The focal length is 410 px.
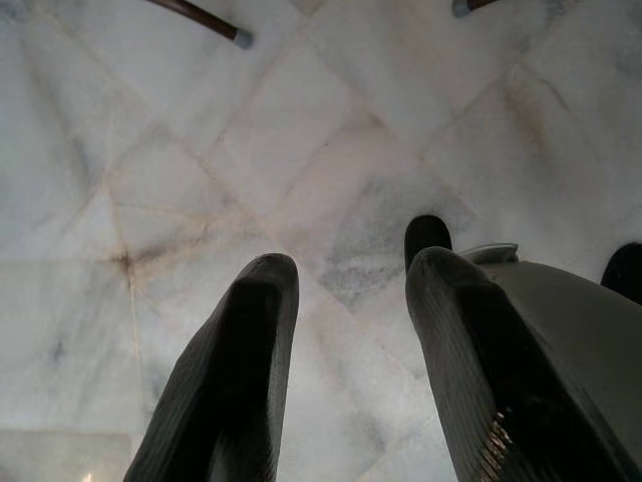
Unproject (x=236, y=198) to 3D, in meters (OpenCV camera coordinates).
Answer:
(-0.145, -0.068, 0.672)

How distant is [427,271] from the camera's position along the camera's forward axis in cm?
8.8

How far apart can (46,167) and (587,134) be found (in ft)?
2.898

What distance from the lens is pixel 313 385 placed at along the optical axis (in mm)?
672

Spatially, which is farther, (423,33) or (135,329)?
(135,329)

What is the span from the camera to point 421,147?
0.628 meters

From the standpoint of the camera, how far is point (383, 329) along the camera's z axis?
2.141 ft

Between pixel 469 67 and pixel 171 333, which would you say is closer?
pixel 469 67

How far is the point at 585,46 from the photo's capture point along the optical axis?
58.8cm

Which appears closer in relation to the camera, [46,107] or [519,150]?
[519,150]

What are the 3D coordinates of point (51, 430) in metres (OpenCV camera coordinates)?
(-0.501, 0.349, 0.745)

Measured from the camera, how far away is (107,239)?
709 mm

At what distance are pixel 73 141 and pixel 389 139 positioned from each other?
54.0 centimetres

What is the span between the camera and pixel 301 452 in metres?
0.682

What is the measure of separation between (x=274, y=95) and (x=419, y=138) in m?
0.238

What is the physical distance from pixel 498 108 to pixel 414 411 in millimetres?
486

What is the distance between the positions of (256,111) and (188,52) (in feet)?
0.491

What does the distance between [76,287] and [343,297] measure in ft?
1.559

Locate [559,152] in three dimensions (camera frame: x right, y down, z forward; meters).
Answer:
(0.349, -0.131, 0.607)

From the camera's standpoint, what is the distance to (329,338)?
664 mm

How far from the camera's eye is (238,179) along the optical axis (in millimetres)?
669
